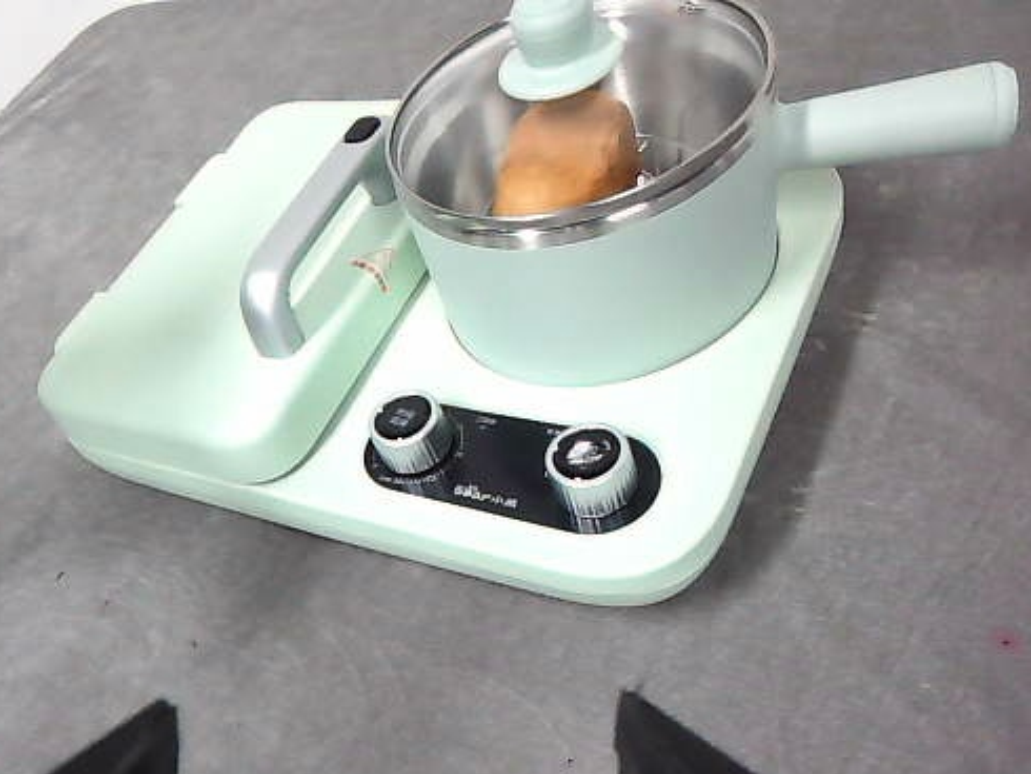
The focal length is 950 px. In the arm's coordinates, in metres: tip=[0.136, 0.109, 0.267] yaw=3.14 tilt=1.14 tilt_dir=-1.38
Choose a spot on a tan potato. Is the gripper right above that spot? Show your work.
Tan potato: pixel (564, 154)
Where the gripper would land: below the image
Offset right in the image ~ 0.033 m
Offset up in the image ~ 0.301 m
Image right, in the arm's axes = (cos(yaw), sin(yaw)) = (cos(3.14), sin(3.14)) = (-1.000, 0.002)
Image up, in the arm's axes = (-sin(yaw), cos(yaw)) = (-0.002, -1.000)
Move = offset right * image right + offset up * image up = 0.033 * (-1.000, 0.002) + 0.301 * (-0.002, -1.000) = (-0.034, -0.301) m
Target = tip + move = (0.136, 0.109) + (-0.034, -0.301) = (0.102, -0.192) m
Distance to move = sqrt((-0.034)**2 + (-0.301)**2) = 0.303 m
Lined up (within 0.02 m)? 0.303 >= 0.02, so no
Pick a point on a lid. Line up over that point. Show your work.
Lid: pixel (670, 87)
Where the gripper would land: below the image
Offset right in the image ~ 0.080 m
Offset up in the image ~ 0.338 m
Image right, in the arm's axes = (cos(yaw), sin(yaw)) = (cos(3.14), sin(3.14)) = (-1.000, 0.002)
Image up, in the arm's axes = (-sin(yaw), cos(yaw)) = (-0.002, -1.000)
Move = offset right * image right + offset up * image up = 0.080 * (-1.000, 0.002) + 0.338 * (-0.002, -1.000) = (-0.081, -0.338) m
Target = tip + move = (0.136, 0.109) + (-0.081, -0.338) = (0.055, -0.229) m
Distance to move = sqrt((-0.081)**2 + (-0.338)**2) = 0.348 m
Already lined up (within 0.02 m)? 0.348 >= 0.02, so no
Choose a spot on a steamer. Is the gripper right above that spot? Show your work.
Steamer: pixel (607, 276)
Where the gripper would land: below the image
Offset right in the image ~ 0.037 m
Offset up in the image ~ 0.249 m
Image right, in the arm's axes = (cos(yaw), sin(yaw)) = (cos(3.14), sin(3.14)) = (-1.000, 0.002)
Image up, in the arm's axes = (-sin(yaw), cos(yaw)) = (-0.002, -1.000)
Move = offset right * image right + offset up * image up = 0.037 * (-1.000, 0.002) + 0.249 * (-0.002, -1.000) = (-0.037, -0.249) m
Target = tip + move = (0.136, 0.109) + (-0.037, -0.249) = (0.099, -0.140) m
Distance to move = sqrt((-0.037)**2 + (-0.249)**2) = 0.252 m
Lined up (within 0.02 m)? 0.252 >= 0.02, so no
